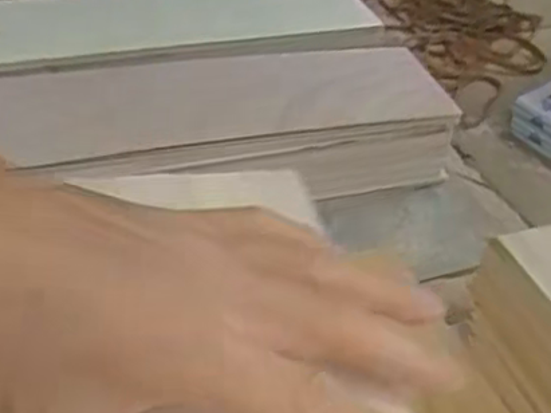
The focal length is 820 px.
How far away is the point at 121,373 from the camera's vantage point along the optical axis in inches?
8.51

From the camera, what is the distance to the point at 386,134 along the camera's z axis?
23.14 inches

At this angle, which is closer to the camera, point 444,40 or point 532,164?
point 532,164

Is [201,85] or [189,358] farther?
[201,85]

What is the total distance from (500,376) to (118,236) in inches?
12.78

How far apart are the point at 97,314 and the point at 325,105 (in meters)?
0.383

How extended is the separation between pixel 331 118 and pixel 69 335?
1.199ft

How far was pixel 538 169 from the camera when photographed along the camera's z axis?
709 millimetres

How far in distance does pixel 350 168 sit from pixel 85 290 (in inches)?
16.51

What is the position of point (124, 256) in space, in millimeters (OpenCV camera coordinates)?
(-40, 13, 219)

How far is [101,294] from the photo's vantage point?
20.9 centimetres

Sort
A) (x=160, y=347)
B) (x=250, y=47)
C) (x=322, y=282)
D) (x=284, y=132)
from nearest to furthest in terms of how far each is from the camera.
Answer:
(x=160, y=347), (x=322, y=282), (x=284, y=132), (x=250, y=47)

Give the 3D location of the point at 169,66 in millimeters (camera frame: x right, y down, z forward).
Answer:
(-75, -100, 582)

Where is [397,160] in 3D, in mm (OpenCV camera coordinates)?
(91, -35, 619)

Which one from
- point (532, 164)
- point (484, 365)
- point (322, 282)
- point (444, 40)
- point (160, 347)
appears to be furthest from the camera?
point (444, 40)

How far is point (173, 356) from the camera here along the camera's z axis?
0.710ft

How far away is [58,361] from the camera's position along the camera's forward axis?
21.2cm

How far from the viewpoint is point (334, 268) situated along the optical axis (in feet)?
0.842

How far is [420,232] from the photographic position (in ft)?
2.039

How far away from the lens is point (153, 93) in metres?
0.573

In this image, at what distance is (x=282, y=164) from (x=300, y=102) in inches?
1.80

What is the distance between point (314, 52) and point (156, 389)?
451 millimetres

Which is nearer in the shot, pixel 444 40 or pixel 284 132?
pixel 284 132
